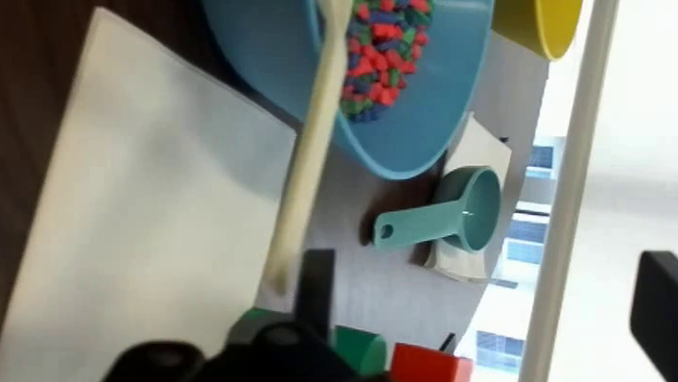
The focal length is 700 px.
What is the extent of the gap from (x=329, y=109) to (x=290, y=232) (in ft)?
0.131

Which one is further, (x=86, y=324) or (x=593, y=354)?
(x=593, y=354)

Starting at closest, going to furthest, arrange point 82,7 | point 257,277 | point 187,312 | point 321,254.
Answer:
point 321,254 < point 82,7 < point 187,312 < point 257,277

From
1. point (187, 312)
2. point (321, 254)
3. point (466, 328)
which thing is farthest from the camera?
point (466, 328)

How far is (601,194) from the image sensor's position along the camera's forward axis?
106.1cm

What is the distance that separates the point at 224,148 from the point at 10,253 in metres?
0.095

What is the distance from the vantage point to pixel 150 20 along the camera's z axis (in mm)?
236

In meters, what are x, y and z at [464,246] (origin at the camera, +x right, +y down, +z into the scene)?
(0.086, 0.038, 0.480)

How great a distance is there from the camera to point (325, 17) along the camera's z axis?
20.4 cm

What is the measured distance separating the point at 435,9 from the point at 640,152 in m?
0.825

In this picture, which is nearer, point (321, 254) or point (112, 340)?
point (321, 254)

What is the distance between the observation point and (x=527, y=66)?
0.682 metres

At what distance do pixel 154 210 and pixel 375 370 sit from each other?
111 millimetres

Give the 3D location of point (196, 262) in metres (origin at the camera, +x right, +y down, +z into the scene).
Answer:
(-0.055, 0.028, 0.271)

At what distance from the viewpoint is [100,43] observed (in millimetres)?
217

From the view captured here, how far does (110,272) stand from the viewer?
235 millimetres

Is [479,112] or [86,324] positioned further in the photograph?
[479,112]

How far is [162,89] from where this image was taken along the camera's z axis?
0.242m

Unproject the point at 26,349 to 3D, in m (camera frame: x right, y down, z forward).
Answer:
(-0.092, 0.047, 0.209)

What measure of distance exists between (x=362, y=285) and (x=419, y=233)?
5.1 cm

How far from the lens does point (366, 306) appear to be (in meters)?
0.426

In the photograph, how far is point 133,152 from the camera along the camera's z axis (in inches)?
9.25

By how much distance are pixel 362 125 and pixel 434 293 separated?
267 millimetres
